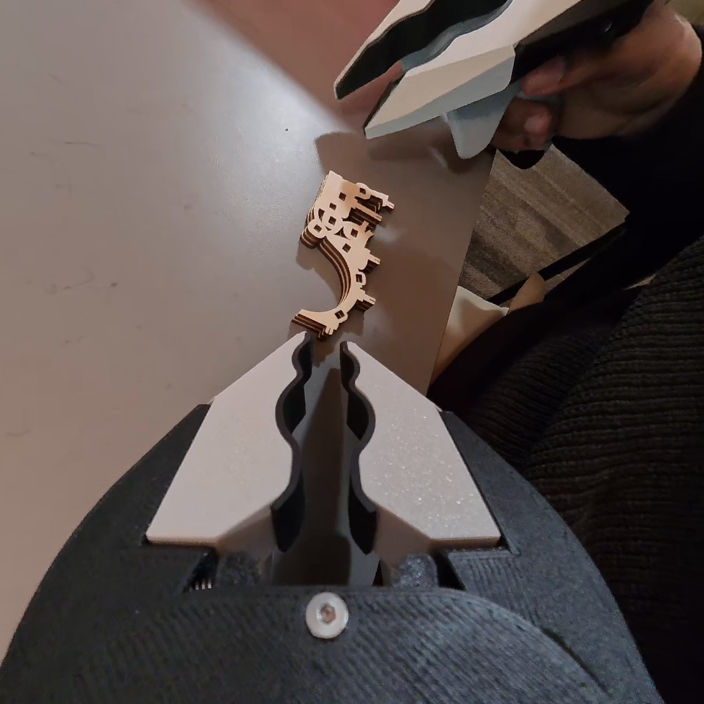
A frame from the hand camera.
camera range to point (675, 345) = 7.1 inches
depth order point (574, 286) vs point (9, 34) - farther = point (574, 286)
camera range to point (288, 58) = 8.0 inches
farther of point (175, 244) and point (619, 310) = point (619, 310)
